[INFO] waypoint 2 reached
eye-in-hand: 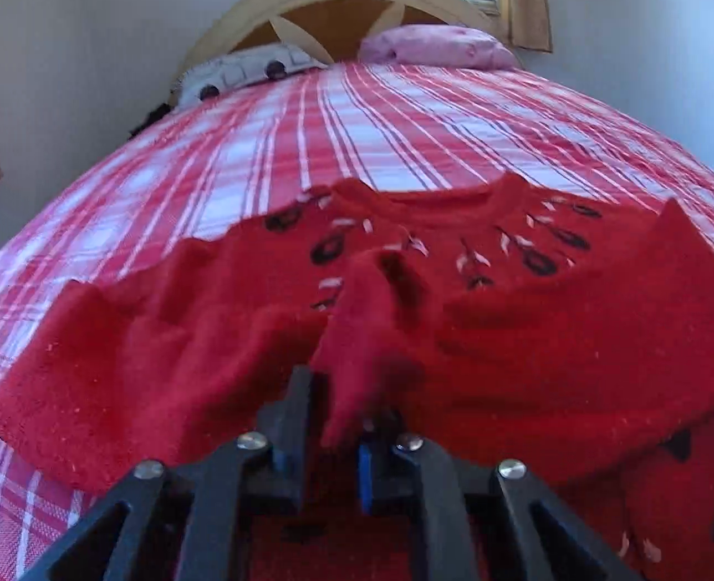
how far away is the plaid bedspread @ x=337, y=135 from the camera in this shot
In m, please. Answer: 0.419 meters
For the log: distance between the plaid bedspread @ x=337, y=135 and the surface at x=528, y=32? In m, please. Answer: 1.712 meters
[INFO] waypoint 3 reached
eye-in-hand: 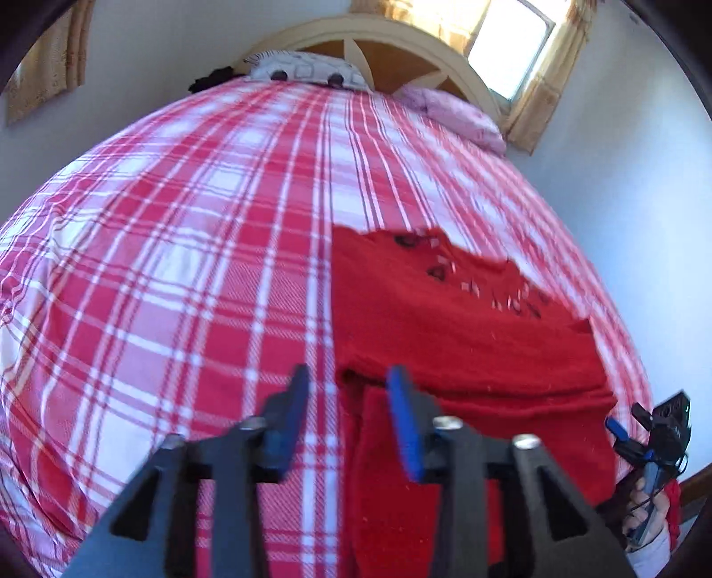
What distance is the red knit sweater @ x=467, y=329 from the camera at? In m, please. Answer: 0.241 meters
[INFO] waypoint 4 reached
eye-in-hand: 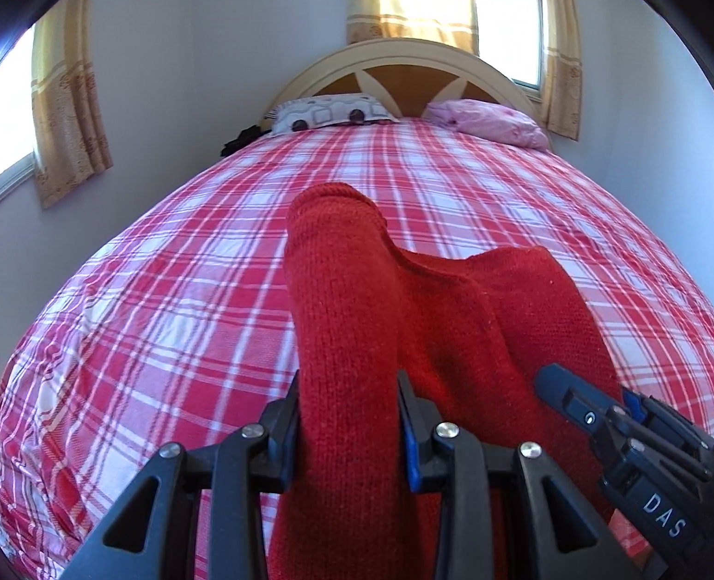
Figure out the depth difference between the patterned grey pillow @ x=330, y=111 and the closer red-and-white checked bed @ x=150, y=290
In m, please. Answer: 0.834 meters
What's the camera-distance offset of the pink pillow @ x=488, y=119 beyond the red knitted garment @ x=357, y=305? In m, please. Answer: 0.939 meters
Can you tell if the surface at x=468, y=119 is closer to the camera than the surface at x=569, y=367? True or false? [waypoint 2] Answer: False
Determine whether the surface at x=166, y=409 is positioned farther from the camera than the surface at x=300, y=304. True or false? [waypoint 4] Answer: True
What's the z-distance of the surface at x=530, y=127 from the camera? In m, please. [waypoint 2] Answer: 0.427 meters
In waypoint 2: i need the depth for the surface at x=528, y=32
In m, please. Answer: 1.238 meters
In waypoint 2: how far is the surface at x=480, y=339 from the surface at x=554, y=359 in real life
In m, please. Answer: 0.036 meters
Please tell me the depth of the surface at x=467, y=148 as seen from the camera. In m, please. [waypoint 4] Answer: 0.858 meters
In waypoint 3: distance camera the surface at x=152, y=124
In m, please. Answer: 0.368 meters
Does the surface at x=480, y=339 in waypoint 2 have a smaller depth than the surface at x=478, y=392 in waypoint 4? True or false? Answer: False
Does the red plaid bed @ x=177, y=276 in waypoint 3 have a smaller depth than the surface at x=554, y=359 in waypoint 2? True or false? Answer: False
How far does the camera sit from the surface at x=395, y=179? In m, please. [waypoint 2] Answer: 0.307 meters
